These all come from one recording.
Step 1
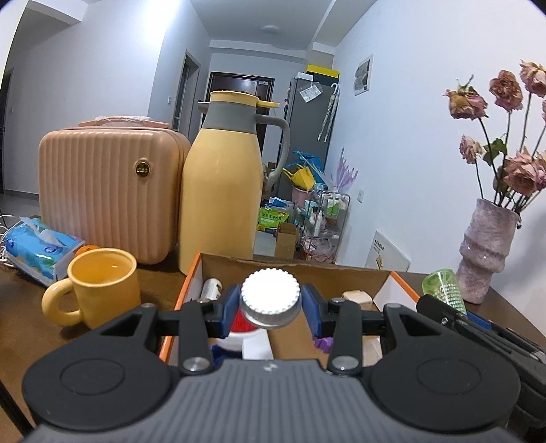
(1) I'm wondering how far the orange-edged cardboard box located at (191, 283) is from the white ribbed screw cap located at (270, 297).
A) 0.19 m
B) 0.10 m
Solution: A
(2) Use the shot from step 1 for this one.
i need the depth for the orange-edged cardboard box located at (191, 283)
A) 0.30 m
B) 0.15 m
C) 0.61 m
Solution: A
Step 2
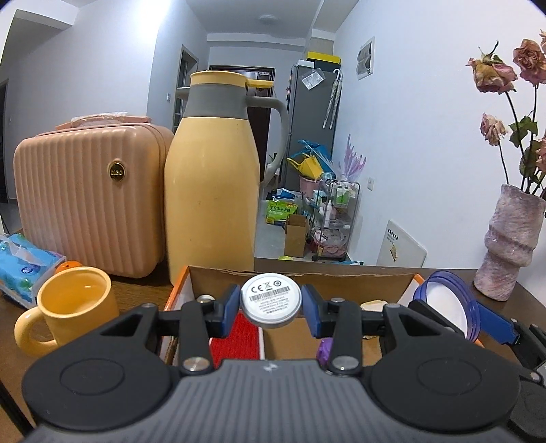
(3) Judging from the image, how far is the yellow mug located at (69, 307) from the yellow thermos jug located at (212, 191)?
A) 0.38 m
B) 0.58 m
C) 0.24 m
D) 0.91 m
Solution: C
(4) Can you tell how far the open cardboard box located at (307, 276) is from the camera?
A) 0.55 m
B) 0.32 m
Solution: B
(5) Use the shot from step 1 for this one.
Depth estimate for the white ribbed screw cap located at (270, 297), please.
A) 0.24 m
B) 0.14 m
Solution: B
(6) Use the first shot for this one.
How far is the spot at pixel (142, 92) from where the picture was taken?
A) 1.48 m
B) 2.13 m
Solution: B
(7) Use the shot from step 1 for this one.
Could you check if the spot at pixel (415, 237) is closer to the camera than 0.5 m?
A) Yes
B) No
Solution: B
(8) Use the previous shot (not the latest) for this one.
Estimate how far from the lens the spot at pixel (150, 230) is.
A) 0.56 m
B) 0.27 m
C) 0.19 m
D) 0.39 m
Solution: D
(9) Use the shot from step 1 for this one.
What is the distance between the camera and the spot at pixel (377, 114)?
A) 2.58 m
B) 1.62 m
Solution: B
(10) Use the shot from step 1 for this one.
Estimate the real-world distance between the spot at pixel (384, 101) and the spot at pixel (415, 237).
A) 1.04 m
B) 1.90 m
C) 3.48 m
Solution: A
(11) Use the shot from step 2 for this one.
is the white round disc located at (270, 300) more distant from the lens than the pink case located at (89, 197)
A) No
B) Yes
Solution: A
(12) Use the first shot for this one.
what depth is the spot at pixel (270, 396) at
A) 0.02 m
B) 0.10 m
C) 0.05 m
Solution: C
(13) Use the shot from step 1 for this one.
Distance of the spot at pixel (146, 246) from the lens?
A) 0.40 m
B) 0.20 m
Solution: A
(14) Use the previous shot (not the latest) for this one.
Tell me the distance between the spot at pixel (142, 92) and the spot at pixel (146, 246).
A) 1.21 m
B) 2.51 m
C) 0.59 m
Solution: B
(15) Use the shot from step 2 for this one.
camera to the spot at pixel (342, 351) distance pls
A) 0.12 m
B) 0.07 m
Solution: B
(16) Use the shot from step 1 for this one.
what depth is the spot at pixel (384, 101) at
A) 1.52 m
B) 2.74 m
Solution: A
